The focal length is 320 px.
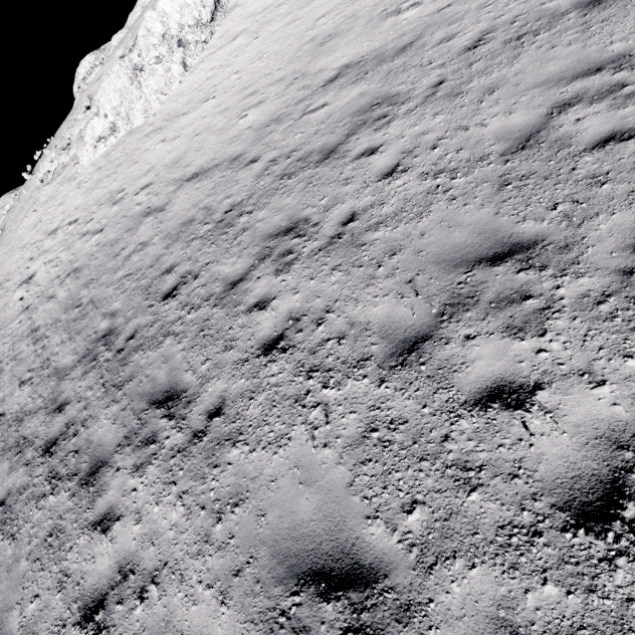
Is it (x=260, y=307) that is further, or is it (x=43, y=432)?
(x=43, y=432)

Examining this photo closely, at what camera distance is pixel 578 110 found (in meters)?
5.02

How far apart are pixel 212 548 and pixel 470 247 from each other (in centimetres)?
505

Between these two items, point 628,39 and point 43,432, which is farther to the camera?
point 43,432

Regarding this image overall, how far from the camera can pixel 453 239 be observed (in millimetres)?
4704

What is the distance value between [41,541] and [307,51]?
51.2ft

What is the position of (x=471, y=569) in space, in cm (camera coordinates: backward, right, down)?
(-265, 127, 207)

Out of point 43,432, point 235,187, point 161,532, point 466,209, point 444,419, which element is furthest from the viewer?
point 235,187

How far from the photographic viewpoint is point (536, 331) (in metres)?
3.45

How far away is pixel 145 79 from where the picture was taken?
1642 centimetres

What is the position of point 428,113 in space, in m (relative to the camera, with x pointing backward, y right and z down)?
(-6.76, 2.34, -4.31)

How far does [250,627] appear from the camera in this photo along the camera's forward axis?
10.4 feet

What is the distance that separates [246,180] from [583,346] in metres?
8.70

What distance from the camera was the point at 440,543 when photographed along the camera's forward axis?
284 cm

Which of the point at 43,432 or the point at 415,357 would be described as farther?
the point at 43,432

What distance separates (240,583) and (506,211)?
18.6 feet

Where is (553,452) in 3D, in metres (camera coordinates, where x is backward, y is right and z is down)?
(-2.83, 2.07, 1.19)

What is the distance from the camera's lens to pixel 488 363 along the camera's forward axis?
11.5ft

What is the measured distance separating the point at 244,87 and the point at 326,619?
635 inches

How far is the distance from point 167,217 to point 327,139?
598 centimetres

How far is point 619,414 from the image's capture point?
2.77 meters

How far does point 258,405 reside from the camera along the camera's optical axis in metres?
4.69

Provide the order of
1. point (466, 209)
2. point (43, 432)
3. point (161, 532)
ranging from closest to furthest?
point (161, 532), point (466, 209), point (43, 432)
